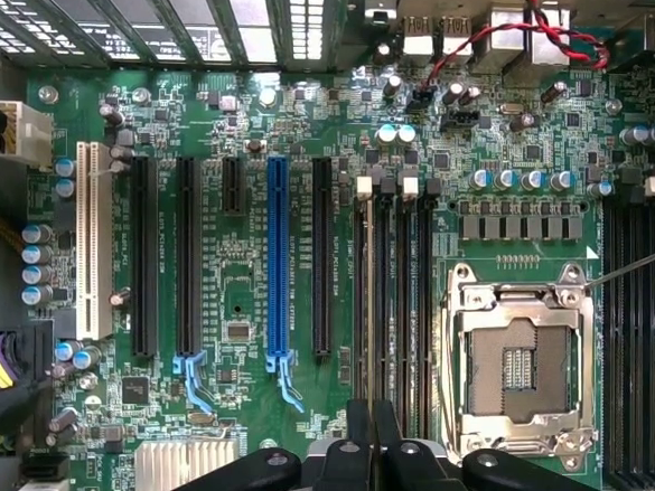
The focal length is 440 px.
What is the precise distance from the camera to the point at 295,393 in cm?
21.0

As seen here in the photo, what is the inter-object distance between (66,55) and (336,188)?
0.133 m

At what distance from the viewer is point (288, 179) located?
0.685ft

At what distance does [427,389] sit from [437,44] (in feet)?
0.539

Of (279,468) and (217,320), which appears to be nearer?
(279,468)

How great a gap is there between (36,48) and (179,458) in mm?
192

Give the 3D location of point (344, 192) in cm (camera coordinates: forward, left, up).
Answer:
(21.2, -0.8, 2.5)

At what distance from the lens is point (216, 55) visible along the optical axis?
199 mm

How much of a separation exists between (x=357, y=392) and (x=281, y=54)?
15.9 cm

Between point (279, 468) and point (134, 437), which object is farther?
point (134, 437)

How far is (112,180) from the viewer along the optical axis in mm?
205

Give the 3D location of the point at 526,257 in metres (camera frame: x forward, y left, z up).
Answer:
(0.215, -0.098, -0.006)

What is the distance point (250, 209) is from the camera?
8.28 inches

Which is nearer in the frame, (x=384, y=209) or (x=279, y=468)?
(x=279, y=468)

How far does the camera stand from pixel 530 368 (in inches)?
8.37

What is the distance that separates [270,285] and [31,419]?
11.6 centimetres

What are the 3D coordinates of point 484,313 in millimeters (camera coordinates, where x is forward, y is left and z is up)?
(211, -76, -33)

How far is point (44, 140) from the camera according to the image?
198mm

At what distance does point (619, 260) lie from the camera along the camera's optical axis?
21.4 centimetres

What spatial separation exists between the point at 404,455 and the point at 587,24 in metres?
0.208

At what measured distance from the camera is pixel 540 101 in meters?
0.216
